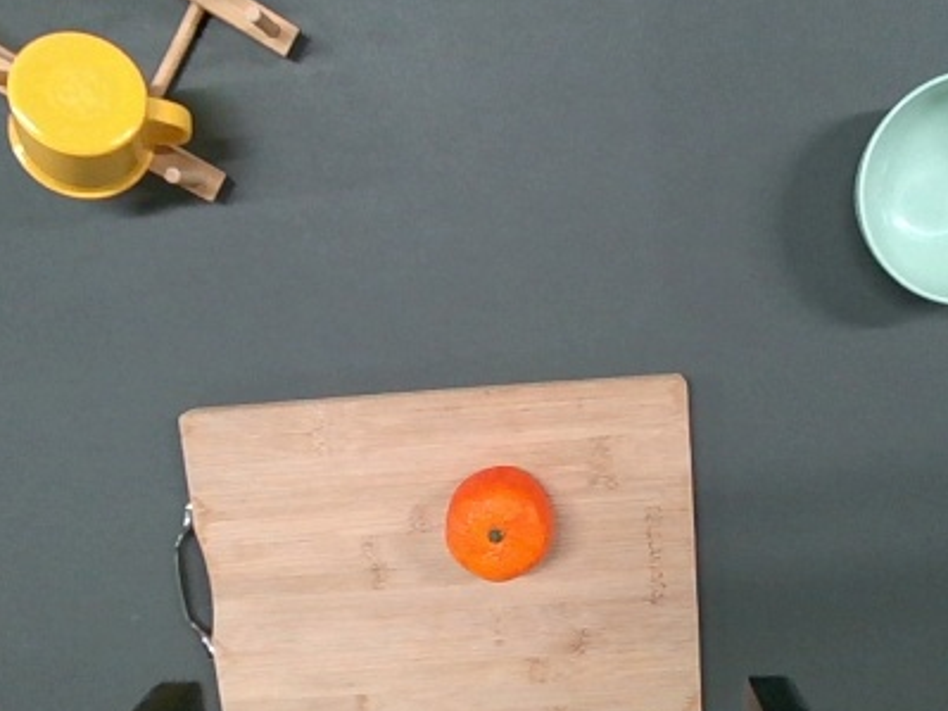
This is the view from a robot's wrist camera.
Quick one: depth of the wooden cutting board at <352, 631>?
Answer:
62.4 centimetres
To grasp the orange at <500, 517>, what opening width is needed?
Answer:
6.8 centimetres
